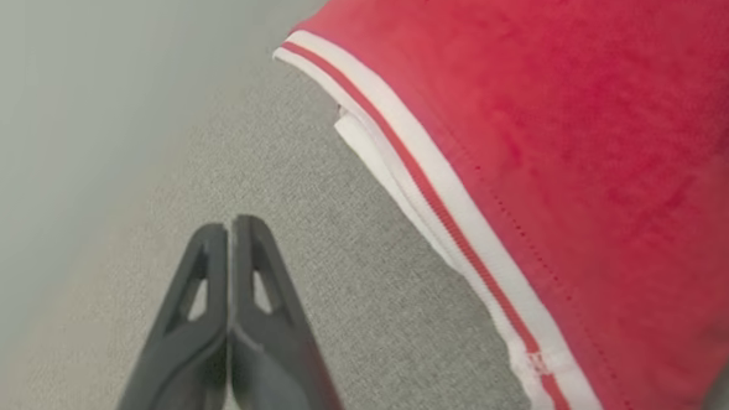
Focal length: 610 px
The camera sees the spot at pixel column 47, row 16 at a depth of 656 mm.
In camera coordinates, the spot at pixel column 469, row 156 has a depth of 171 mm.
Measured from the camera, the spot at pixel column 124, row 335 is 349 mm away.
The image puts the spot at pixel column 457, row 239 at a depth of 171 mm.
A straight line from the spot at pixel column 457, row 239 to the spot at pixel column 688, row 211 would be 51 mm long.
